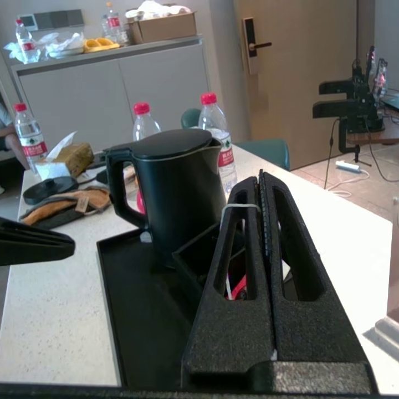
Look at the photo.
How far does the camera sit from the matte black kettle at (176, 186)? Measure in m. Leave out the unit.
0.513

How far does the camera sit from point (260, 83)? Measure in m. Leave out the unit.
2.549

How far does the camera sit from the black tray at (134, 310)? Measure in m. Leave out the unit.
0.502

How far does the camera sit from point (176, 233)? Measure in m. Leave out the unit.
0.540

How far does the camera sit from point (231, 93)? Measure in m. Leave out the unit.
2.558

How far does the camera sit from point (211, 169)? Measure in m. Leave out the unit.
0.530

